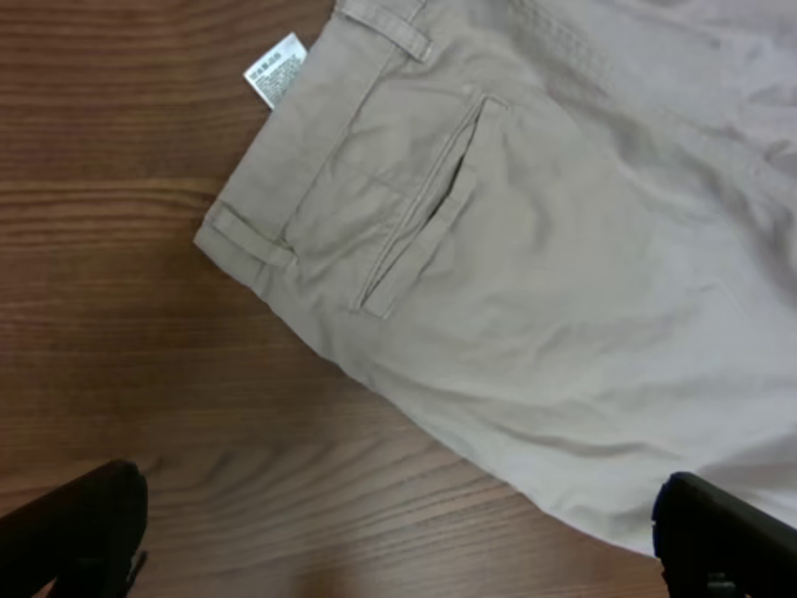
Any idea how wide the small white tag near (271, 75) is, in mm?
21 millimetres
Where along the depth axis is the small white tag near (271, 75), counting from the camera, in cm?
30.2 centimetres
